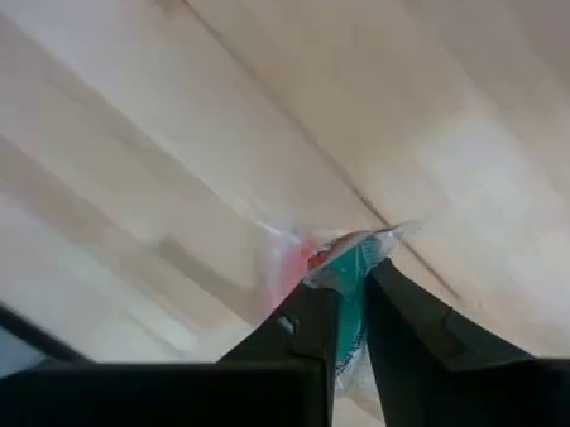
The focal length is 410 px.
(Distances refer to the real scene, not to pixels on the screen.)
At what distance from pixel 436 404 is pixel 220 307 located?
14.0 centimetres

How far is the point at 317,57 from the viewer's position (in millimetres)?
119

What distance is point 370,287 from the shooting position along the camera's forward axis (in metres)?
0.093

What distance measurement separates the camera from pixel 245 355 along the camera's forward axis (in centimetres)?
6.2

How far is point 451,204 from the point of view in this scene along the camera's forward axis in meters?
0.136

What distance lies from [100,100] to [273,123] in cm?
6.0

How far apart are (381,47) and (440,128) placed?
0.031 metres

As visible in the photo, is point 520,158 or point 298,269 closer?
point 520,158

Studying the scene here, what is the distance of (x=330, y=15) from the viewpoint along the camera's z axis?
0.368 feet

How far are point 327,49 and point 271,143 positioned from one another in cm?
3.6

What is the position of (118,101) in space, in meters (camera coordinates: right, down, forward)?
(-0.055, -0.037, 0.142)

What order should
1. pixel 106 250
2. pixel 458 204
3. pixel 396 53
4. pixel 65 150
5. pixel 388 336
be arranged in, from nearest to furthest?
pixel 388 336 → pixel 396 53 → pixel 458 204 → pixel 65 150 → pixel 106 250

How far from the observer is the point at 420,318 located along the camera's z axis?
7.1 cm

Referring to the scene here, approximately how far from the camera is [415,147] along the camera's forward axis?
12.8cm

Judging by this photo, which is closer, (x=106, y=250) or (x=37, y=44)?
(x=37, y=44)

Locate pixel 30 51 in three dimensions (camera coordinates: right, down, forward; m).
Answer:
(-0.082, -0.053, 0.139)

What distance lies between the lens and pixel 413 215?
14.1cm
